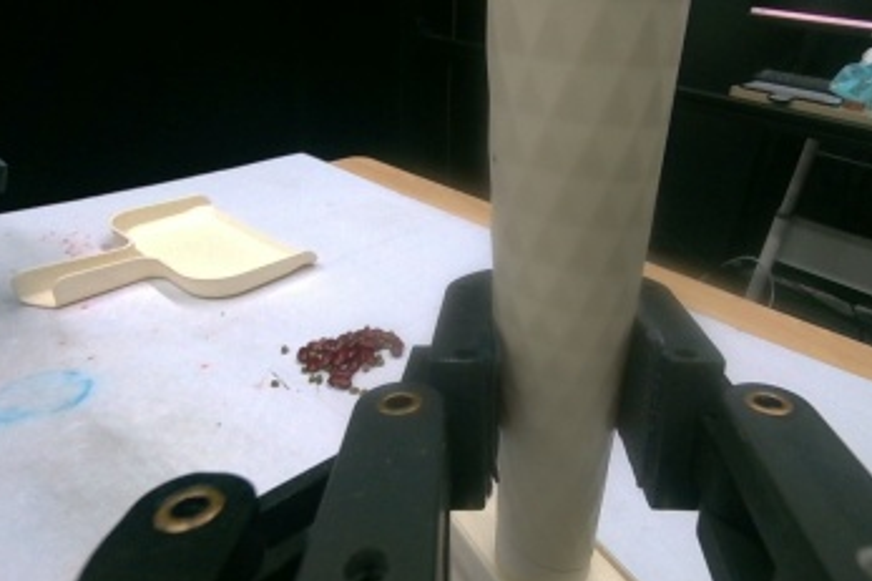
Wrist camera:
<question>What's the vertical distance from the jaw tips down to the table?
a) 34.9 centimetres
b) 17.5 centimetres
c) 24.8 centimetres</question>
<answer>b</answer>
